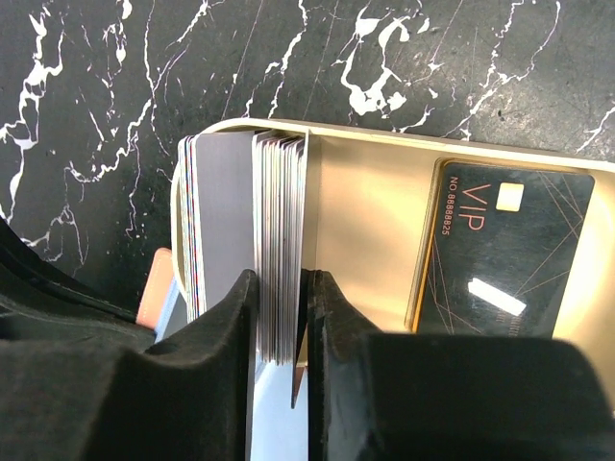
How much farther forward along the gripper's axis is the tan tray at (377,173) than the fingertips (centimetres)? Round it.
5 cm.
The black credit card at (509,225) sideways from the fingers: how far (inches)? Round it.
Right: 4 in.
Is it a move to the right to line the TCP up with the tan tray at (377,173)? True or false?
True.
